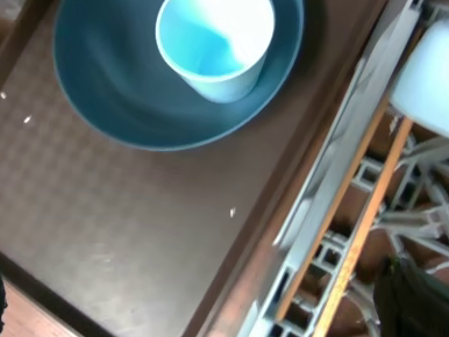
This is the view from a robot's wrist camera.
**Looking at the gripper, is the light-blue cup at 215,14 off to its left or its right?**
Pretty sure it's right.

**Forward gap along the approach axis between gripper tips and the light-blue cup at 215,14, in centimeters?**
The light-blue cup at 215,14: 22.9 centimeters.

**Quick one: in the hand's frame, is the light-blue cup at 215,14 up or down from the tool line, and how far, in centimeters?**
The up/down move of the end effector in its own frame that lines it up with the light-blue cup at 215,14 is 4.8 centimeters up.

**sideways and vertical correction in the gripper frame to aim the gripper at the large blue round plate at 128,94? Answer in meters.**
You'd move 0.048 meters to the left and 0.023 meters down.

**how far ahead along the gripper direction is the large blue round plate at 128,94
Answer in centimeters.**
Close to 26.0 centimeters.

